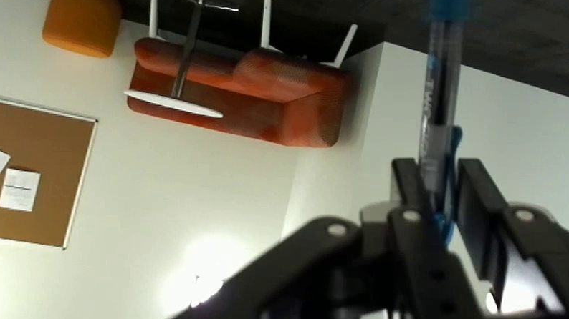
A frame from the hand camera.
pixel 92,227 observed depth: 4.69 m
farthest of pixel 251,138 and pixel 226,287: pixel 251,138
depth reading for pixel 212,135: 4.84 m
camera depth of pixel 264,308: 0.10 m
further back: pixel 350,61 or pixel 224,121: pixel 224,121
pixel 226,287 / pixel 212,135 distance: 4.79 m
